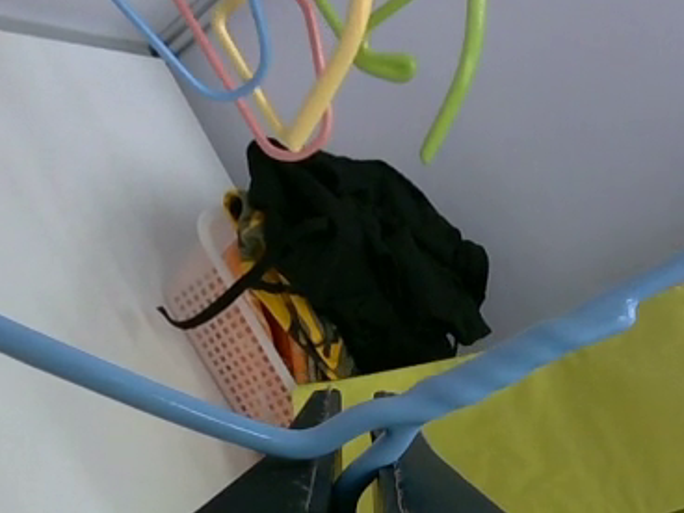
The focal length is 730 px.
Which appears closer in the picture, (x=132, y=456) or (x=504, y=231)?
(x=132, y=456)

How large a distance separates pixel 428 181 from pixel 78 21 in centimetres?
44.8

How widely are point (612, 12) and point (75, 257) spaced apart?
60.2 centimetres

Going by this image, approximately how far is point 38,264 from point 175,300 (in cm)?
14.0

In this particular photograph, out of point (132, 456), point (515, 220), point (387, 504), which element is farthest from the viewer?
point (515, 220)

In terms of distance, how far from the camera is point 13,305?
0.58 metres

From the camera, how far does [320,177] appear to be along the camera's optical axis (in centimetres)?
68.2

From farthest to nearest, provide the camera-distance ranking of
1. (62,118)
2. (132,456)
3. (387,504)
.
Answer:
1. (62,118)
2. (132,456)
3. (387,504)

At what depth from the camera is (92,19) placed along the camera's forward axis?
87.7 cm

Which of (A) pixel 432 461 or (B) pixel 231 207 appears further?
(B) pixel 231 207

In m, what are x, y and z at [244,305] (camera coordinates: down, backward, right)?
(0.045, -0.654, -0.088)

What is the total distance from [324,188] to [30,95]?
1.066 feet

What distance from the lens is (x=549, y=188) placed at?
83.1 cm

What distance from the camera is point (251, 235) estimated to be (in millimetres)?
609

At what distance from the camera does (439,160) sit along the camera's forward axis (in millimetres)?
883

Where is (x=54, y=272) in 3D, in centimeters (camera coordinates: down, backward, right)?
(1.4, -63.2, -24.9)

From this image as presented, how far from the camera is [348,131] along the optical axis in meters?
0.93

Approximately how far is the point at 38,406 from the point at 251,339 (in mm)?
196

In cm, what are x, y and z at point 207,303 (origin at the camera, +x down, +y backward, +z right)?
(4.6, -69.1, -12.8)

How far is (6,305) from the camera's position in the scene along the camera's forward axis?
0.57 metres

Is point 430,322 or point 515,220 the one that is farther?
point 515,220

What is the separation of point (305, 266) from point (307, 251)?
0.48 inches

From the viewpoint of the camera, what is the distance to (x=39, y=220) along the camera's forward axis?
651 mm
